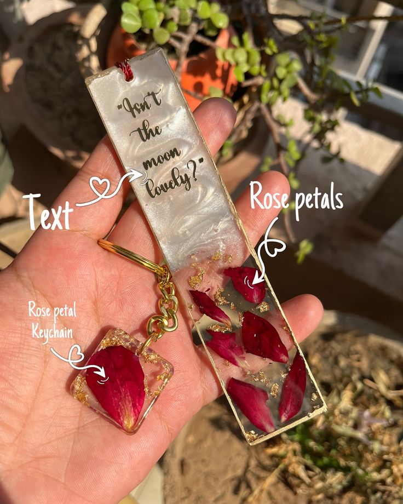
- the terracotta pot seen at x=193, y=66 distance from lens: 84 cm
